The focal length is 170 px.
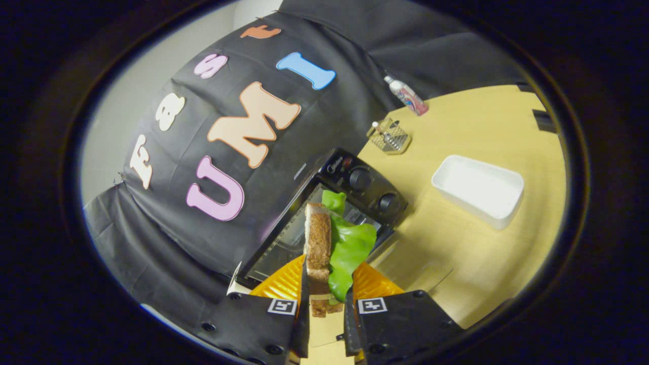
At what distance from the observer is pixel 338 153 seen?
21.9 cm

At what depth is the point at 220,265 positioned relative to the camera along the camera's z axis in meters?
0.700

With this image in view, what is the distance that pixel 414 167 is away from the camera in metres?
0.373

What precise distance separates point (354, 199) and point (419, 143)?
0.331 meters

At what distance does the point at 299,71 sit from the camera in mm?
591

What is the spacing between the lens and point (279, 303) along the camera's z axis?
0.194 feet

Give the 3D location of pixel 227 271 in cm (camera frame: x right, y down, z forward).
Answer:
(-58.3, 54.7, 71.9)

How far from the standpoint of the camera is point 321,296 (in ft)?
0.302

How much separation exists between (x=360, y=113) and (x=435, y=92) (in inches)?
20.63

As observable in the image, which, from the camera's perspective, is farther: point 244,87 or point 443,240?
point 244,87

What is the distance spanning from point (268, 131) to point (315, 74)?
40.0cm

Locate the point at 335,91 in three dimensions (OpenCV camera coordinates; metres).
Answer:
(0.033, -0.532, 0.660)

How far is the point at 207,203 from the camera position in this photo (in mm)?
624

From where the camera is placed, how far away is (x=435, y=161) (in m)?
0.318

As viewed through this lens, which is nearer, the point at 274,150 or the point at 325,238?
the point at 325,238

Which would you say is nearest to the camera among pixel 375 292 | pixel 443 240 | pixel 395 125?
pixel 375 292

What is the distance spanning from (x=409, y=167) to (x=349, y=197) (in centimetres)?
24.9
